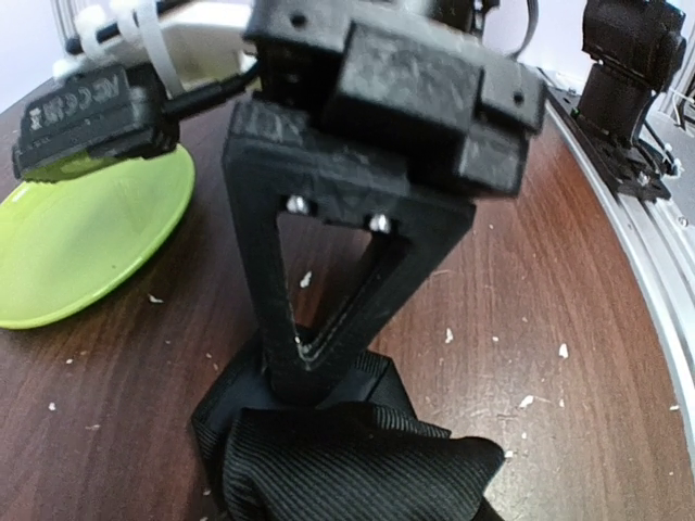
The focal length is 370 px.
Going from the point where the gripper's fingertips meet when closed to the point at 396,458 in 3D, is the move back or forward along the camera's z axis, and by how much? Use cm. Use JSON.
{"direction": "back", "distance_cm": 2.4}

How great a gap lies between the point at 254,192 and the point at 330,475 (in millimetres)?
64

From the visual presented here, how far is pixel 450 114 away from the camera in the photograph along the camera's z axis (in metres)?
0.061

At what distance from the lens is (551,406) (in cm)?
12.2

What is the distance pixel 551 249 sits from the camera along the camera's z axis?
17.8cm

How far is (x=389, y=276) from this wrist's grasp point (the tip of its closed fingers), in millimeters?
52

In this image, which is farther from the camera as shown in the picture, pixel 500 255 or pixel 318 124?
pixel 500 255

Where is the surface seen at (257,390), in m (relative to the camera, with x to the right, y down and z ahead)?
(-0.033, 0.039, 0.114)

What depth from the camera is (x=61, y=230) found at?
165 millimetres

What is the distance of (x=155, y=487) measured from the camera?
9.5 centimetres

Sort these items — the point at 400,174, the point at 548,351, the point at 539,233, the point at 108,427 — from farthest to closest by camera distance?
the point at 539,233, the point at 548,351, the point at 108,427, the point at 400,174

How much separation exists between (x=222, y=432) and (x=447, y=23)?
13.7cm

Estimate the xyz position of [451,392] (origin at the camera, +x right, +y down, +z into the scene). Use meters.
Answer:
(0.035, 0.044, 0.126)

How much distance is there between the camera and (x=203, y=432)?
0.343 feet

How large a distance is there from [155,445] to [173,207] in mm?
108

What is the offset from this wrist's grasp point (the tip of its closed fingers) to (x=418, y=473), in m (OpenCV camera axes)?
(0.011, -0.013, -0.029)

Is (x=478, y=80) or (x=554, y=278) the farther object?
(x=554, y=278)

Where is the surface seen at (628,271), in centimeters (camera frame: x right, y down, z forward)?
(15.7, 0.0, 17.2)

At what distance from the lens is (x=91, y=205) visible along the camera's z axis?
0.178 metres

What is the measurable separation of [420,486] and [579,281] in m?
0.150

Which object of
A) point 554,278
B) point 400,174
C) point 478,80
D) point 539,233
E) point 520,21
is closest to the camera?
point 478,80

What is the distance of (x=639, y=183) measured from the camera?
0.221 m

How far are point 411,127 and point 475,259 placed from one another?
11.7cm

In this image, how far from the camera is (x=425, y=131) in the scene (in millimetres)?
65

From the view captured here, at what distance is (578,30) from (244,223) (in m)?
0.556

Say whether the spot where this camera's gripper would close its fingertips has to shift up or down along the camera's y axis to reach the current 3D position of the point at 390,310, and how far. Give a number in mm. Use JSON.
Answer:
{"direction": "up", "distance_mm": 42}
